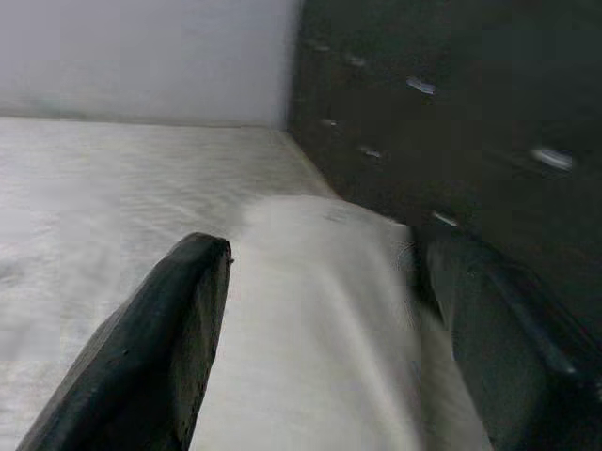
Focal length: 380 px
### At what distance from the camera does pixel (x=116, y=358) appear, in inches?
roughly 2.3 in

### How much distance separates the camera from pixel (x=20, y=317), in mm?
roughly 576 mm

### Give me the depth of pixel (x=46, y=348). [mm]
roughly 536 mm

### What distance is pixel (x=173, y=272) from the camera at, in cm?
roughly 7.4 cm

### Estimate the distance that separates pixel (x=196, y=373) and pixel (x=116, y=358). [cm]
roughly 2.2 cm

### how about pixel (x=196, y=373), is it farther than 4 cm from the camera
yes

